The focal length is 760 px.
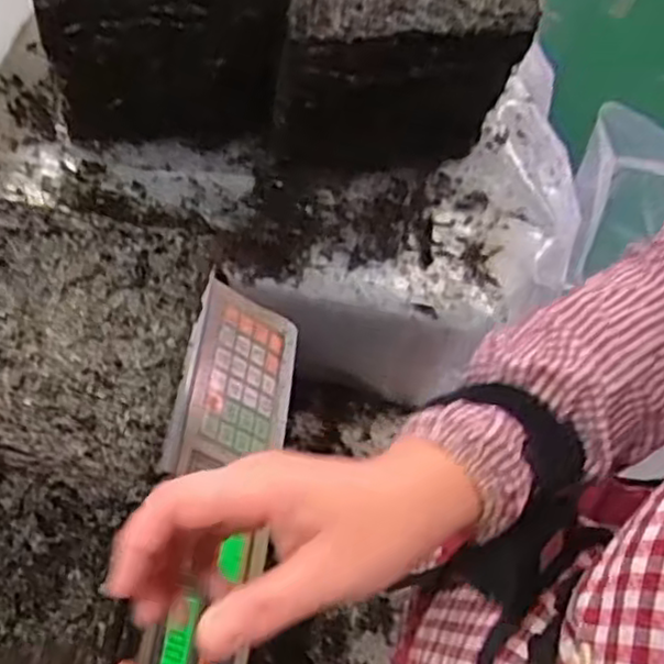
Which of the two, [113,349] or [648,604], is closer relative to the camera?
[648,604]

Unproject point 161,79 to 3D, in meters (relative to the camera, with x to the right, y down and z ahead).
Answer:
(-0.141, -0.201, 0.624)

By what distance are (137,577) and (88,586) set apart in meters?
0.12

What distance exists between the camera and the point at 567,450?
0.38 meters

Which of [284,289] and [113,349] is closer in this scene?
[113,349]

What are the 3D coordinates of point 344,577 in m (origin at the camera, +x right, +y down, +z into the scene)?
(0.004, 0.098, 0.301)

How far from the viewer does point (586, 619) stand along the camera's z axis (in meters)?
0.33

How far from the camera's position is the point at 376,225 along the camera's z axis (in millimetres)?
714

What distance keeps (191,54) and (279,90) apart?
7.4 centimetres

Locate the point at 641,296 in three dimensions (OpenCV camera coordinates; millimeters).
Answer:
(143, -13, 416)

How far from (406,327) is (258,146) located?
0.684ft

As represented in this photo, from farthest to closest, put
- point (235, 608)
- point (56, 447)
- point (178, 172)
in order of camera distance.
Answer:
point (178, 172) > point (56, 447) > point (235, 608)

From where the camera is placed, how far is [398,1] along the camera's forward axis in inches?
24.26

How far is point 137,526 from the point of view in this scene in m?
0.30

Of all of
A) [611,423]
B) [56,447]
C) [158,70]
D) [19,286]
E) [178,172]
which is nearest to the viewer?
[611,423]

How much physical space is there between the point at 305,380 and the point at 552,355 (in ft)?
1.40

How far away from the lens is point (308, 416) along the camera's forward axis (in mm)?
792

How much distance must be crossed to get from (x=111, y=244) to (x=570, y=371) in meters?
0.30

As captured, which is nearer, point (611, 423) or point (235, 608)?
point (235, 608)

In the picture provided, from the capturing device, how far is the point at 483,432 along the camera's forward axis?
0.35 meters

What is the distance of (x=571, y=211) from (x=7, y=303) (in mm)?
501

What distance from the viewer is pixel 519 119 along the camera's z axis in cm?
76.4

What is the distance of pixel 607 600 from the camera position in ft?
1.06
